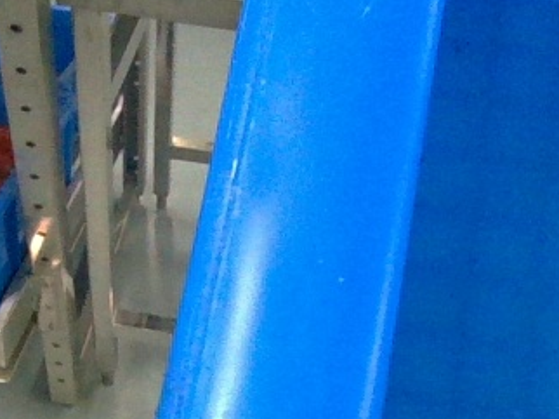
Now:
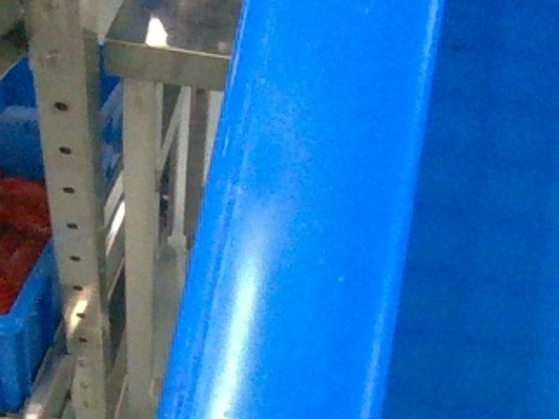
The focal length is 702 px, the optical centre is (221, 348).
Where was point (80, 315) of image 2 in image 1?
[42, 234]
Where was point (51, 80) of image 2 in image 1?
[6, 3]
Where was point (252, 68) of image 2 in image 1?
moved
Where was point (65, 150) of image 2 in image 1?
[21, 70]
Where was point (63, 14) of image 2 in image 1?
out of view
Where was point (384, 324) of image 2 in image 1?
on the gripper
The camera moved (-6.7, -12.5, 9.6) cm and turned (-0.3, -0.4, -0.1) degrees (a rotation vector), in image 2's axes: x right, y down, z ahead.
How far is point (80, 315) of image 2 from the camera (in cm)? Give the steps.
Match in image 1: (42, 234)
Lens distortion: small
Without the rotation = (42, 234) rotated by (0.3, 0.4, 0.1) degrees = (47, 230)
Parallax in y = 230 - 315 = -85 px
Pixels from centre = 230 - 348 = -118 px
Depth = (focal length * move down - pixels from centre * move ahead) / parallax = (702 * (-12.5) - (-118) * 9.6) / (-85) = (-8775 - (-1132.8)) / (-85) = -7642.2 / (-85) = 89.9 cm
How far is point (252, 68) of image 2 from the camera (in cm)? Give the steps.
Match in image 1: it moved, so can't triangulate
Depth by eye: about 6.9 cm
